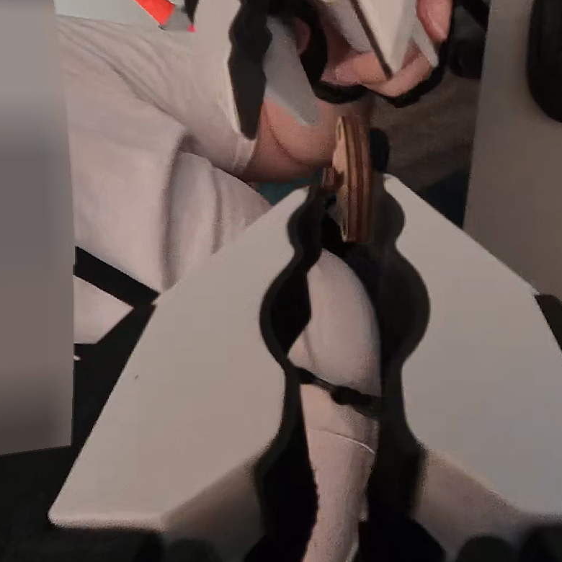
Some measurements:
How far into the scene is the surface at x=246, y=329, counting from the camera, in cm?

9

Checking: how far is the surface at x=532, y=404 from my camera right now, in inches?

3

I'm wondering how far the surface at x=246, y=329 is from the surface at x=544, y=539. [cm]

5

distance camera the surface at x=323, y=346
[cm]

39

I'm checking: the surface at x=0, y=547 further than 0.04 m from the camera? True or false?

true

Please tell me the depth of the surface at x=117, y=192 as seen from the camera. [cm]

37

